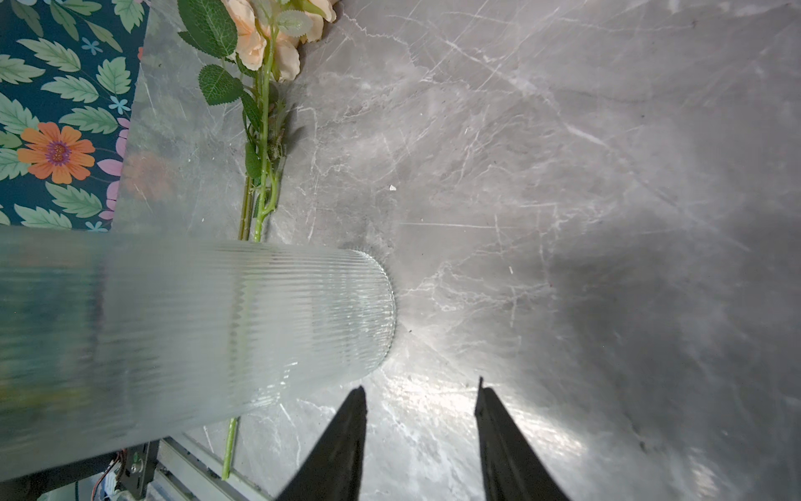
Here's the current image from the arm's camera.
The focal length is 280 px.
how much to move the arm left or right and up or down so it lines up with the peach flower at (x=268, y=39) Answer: Left by 12.9cm and up by 12.6cm.
